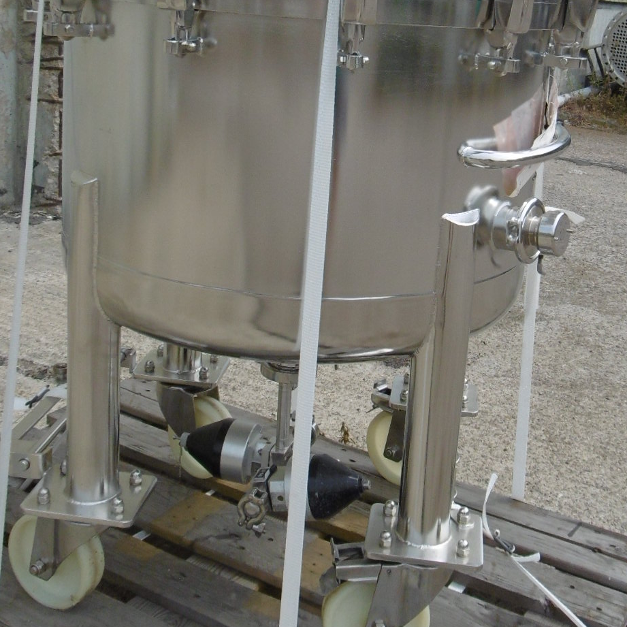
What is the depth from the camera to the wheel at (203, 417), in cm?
184.1
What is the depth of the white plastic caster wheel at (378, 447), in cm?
187.3
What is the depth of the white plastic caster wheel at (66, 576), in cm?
142.6
